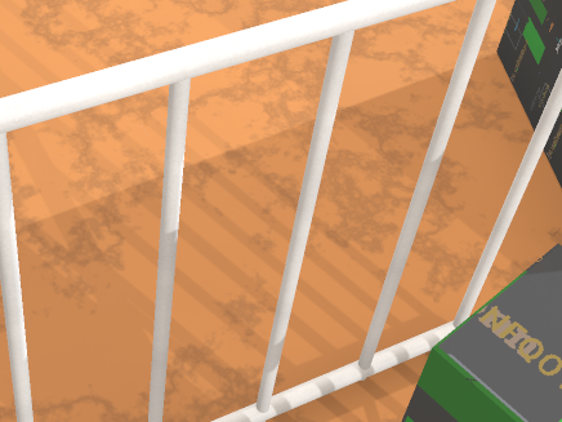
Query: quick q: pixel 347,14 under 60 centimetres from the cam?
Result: yes
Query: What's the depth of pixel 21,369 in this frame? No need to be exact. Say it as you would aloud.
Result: thirty-two centimetres
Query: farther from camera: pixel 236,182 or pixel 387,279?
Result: pixel 236,182
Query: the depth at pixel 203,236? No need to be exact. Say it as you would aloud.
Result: forty-nine centimetres
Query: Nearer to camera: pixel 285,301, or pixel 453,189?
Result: pixel 285,301
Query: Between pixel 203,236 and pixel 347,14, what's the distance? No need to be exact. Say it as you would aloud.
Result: twenty-two centimetres
